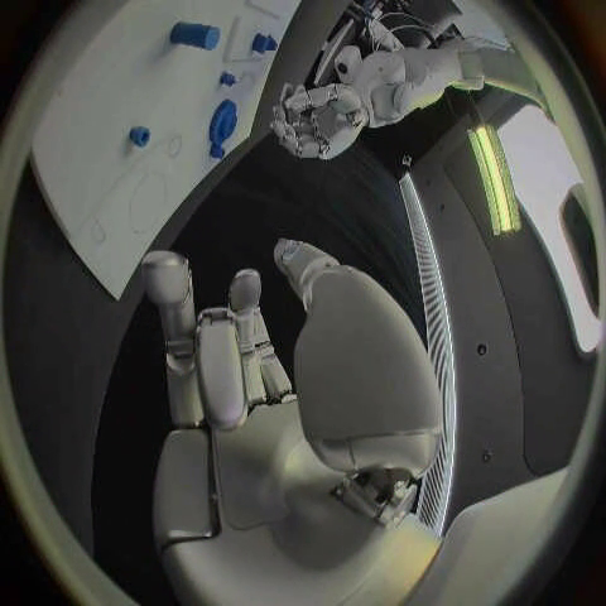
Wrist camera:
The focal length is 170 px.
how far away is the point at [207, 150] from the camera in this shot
8.3 inches
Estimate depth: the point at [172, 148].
5.3 inches
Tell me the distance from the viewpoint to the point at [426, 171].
86.4 inches
